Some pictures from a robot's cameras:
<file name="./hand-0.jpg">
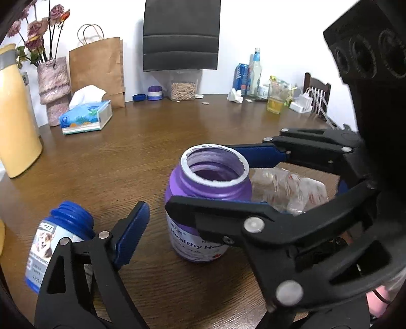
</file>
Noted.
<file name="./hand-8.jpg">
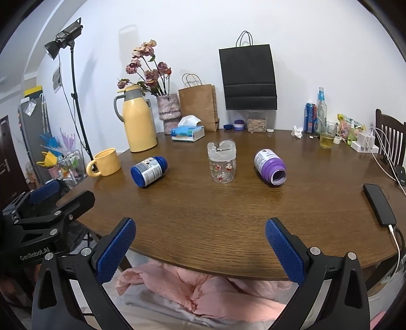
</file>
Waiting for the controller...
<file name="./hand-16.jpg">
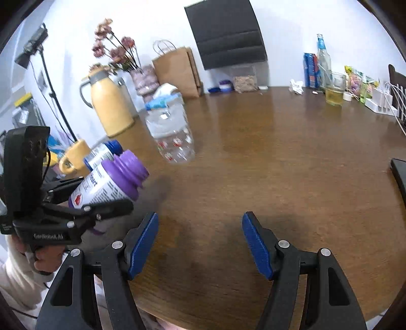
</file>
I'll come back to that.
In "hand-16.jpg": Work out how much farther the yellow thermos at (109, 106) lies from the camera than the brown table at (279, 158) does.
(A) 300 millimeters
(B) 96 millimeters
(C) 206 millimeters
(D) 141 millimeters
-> A
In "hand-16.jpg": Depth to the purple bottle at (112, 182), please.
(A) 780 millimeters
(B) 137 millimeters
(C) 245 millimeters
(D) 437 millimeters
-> B
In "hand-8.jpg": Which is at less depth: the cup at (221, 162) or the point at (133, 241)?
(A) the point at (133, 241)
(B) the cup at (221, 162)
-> A
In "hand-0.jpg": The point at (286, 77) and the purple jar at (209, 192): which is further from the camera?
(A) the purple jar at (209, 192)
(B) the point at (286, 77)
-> B
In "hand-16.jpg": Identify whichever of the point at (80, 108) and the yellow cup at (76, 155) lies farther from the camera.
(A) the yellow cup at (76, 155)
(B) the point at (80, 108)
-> B
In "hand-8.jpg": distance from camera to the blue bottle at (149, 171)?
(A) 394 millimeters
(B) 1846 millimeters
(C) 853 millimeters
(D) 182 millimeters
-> A
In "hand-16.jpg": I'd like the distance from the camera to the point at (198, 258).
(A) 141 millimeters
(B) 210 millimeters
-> A
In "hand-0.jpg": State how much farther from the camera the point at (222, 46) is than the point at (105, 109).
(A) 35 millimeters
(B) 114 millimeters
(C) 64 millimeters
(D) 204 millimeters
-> D
